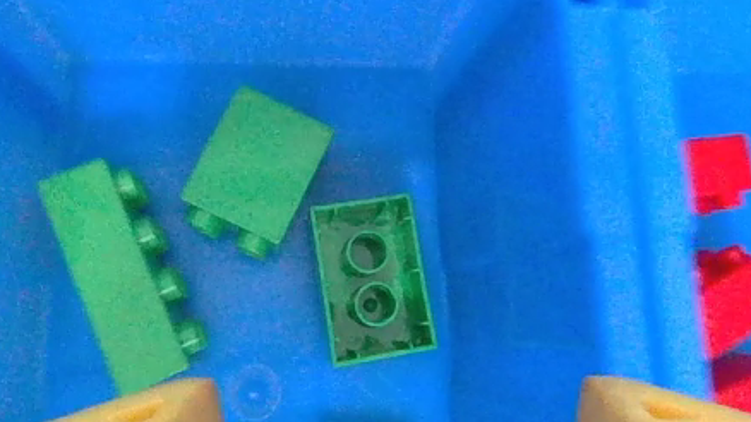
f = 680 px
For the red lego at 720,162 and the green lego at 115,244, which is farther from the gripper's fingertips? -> The red lego.
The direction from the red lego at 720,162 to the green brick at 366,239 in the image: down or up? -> Down.
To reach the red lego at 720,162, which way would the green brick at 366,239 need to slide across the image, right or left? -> Right.
